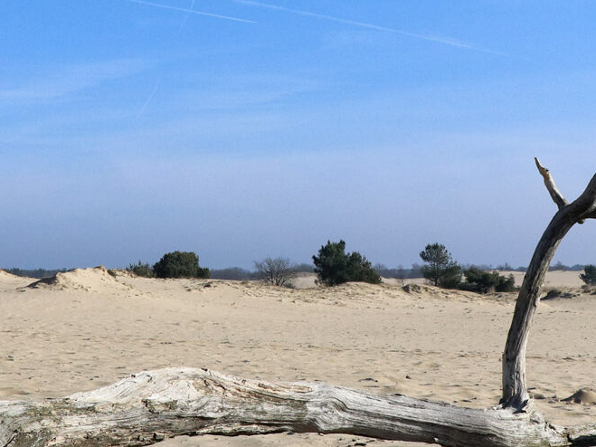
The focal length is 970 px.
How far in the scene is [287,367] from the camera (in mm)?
12436

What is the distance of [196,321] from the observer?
21762mm

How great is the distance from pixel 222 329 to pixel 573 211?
14494mm

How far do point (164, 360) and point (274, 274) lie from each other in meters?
29.7

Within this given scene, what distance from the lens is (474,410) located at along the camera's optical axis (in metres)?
6.13

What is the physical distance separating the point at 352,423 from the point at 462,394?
14.3 ft

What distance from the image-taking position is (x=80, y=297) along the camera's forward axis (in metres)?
24.4

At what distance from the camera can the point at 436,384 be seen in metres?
10.7

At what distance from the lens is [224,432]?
5.43m

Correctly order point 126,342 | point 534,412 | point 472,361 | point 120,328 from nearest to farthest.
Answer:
point 534,412, point 472,361, point 126,342, point 120,328

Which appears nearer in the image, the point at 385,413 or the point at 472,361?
the point at 385,413

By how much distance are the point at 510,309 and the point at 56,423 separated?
23.3m

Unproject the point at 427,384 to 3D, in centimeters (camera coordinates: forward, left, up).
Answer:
(1060, -140, -175)

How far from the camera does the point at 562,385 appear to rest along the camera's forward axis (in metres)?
10.5

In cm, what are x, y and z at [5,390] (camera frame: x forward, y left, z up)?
(975, 297, -169)

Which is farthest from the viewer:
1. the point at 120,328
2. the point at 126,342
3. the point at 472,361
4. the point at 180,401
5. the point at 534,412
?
the point at 120,328

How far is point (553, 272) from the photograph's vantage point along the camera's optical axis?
263 ft

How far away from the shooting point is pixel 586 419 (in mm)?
8316

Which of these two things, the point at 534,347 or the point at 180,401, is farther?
the point at 534,347

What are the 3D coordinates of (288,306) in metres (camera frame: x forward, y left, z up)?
(26.91, 0.26, -2.30)

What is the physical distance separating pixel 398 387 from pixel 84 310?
541 inches

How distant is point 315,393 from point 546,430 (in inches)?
66.8

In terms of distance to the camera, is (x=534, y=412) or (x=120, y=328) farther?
(x=120, y=328)
